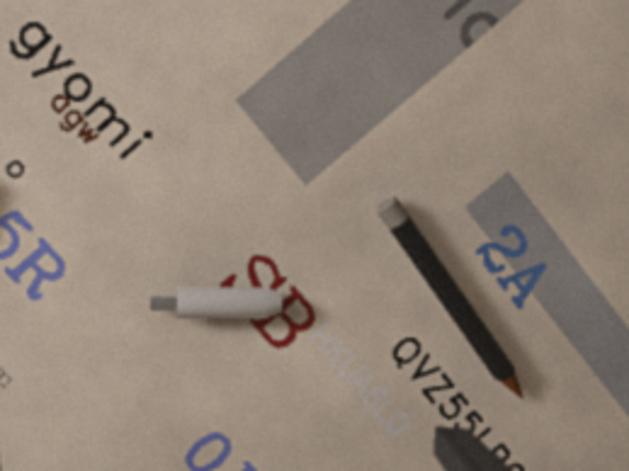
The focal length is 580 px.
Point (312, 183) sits 23 centimeters from the camera.
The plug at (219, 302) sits 22 centimeters from the camera.
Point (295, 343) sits 24 centimeters from the camera.
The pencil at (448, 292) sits 23 centimeters from the camera.
